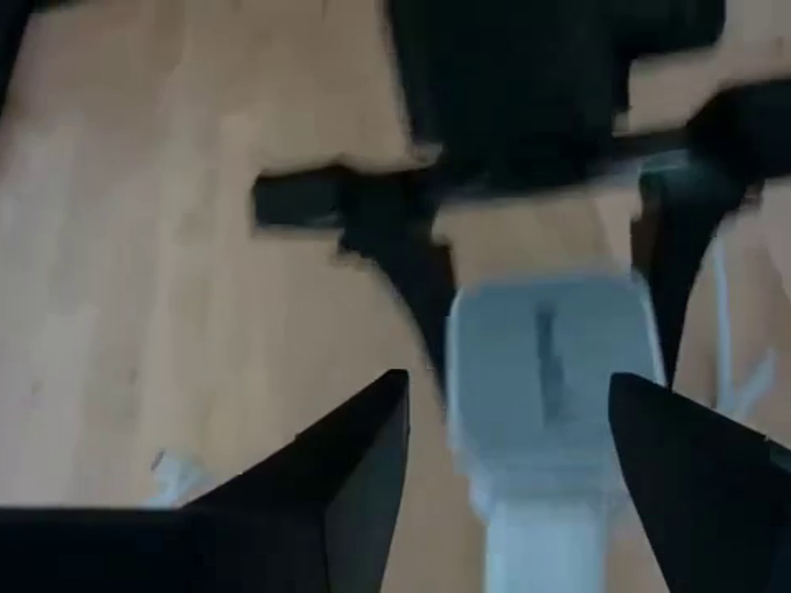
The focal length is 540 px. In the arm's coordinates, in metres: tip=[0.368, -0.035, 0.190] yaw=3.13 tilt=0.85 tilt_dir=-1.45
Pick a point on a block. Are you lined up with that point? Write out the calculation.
Block: at (539, 531)
Spot straight below the gripper: (516, 444)
Offset right in the image ≈ 0.005 m
Offset up in the image ≈ -0.022 m
Image right, in the arm's axes = (cos(yaw), sin(yaw)) = (cos(3.13), sin(3.13)) = (-1.000, 0.012)
Image up, in the arm's axes = (-sin(yaw), cos(yaw)) = (-0.012, -1.000)
Move = offset right * image right + offset up * image up = 0.005 * (-1.000, 0.012) + (-0.022) * (-0.012, -1.000) = (-0.005, 0.022) m
Target = tip + move = (0.368, -0.035) + (-0.005, 0.022) = (0.363, -0.013) m
Length of the move = sqrt((-0.005)^2 + 0.022^2) = 0.023 m
Lined up (within 0.02 m)? 0.023 >= 0.02, so no
